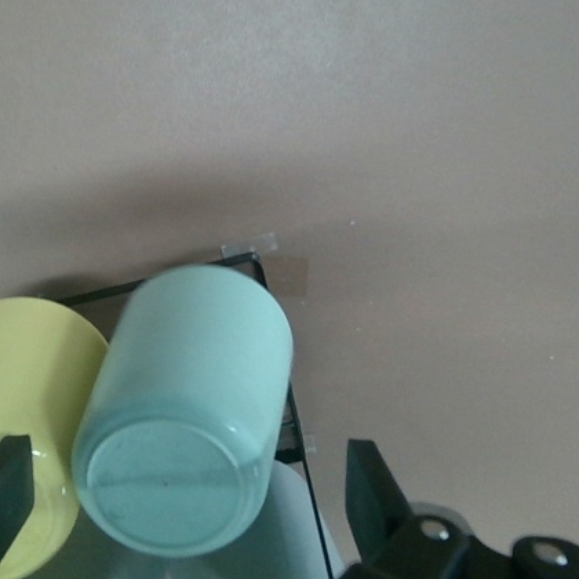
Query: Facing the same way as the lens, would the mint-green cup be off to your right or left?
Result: left
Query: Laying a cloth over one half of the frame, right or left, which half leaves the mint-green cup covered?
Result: left
